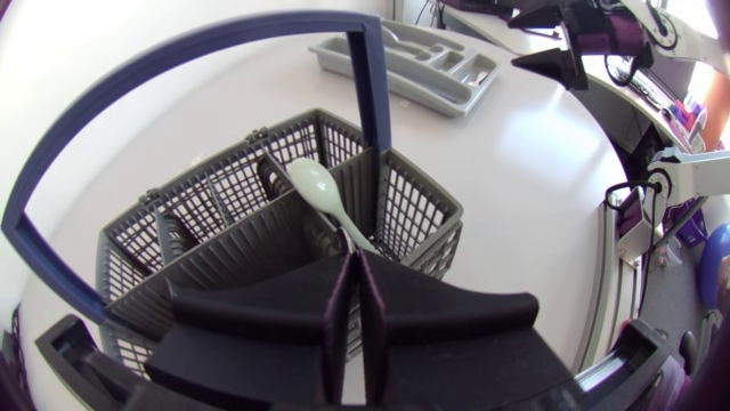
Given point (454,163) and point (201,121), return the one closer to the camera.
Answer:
point (454,163)
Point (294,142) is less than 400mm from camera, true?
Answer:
Yes
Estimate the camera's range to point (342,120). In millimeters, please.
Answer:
225
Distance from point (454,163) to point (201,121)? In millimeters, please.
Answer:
477
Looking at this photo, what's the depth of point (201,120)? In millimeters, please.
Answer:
453
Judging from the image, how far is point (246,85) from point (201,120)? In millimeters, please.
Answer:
138
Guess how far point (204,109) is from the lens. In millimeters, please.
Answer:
481
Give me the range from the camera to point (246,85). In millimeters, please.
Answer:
525
